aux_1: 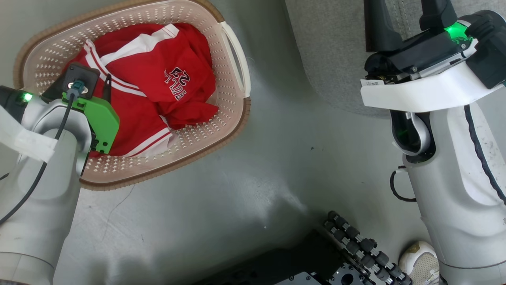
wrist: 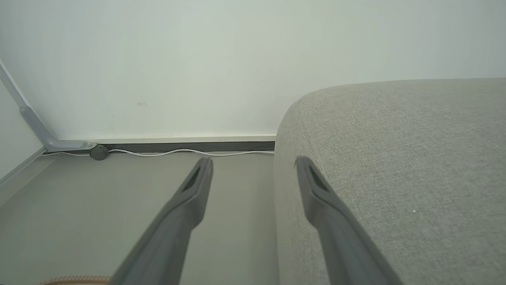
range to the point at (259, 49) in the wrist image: 22.6 inches.
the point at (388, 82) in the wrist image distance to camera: 13.4 inches.
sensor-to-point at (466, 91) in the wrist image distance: 10.3 inches.
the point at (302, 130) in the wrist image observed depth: 11.6 inches.
